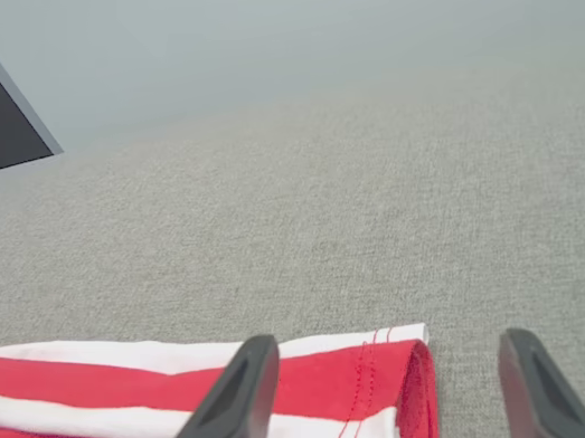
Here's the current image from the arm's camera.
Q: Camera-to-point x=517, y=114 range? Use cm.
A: About 28.2 cm
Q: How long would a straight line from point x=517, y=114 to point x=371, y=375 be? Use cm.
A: About 18.7 cm
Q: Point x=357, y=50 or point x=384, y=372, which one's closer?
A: Point x=384, y=372
